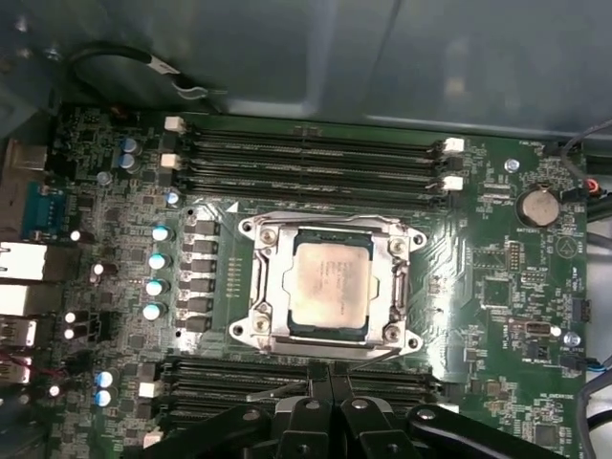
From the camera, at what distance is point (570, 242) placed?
0.211 m

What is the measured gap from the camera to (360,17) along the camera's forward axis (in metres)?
0.130

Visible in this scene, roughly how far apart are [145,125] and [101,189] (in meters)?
0.043

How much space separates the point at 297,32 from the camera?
142mm

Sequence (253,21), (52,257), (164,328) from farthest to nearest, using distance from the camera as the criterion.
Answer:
(164,328)
(52,257)
(253,21)

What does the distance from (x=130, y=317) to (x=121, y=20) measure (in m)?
0.141

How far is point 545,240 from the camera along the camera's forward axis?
0.690 ft

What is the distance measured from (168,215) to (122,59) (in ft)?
0.259

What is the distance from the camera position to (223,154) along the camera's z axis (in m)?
0.209

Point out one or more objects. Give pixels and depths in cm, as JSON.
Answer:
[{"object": "cpu", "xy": [331, 282], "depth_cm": 19.8}, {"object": "cover", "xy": [331, 329], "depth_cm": 19.8}, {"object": "board", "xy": [498, 250], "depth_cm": 20.9}]

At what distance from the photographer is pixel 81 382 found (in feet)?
0.651

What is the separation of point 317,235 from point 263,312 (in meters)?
0.050

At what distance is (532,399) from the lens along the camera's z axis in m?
0.202

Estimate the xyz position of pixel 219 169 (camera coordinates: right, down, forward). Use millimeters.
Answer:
(-46, -35, 207)

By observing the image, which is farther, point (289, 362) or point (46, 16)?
point (289, 362)

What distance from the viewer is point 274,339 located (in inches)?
7.90

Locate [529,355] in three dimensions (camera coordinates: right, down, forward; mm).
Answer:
(122, 66, 203)

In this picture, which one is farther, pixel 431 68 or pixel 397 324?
pixel 397 324
